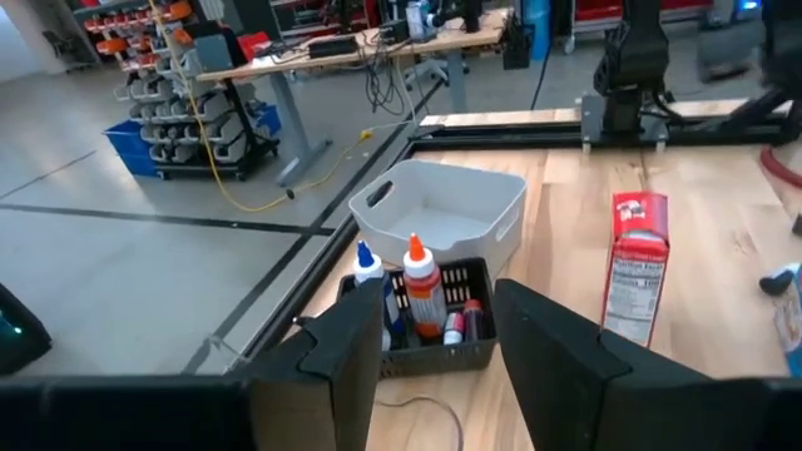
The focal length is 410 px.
Q: To center the gripper on the blue-capped bottle seen at 366,258, go left or right? Answer in JSON.
A: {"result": "left"}
Q: How far should the end effector advance along its axis to be level with the orange-capped bottle seen at 421,271? Measure in inches. Answer in JSON.
A: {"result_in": 9.3}
Q: From where this photo was taken, how far away is the blue-capped bottle seen at 366,258? Measure in inches. Answer in JSON.
A: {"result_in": 14.7}
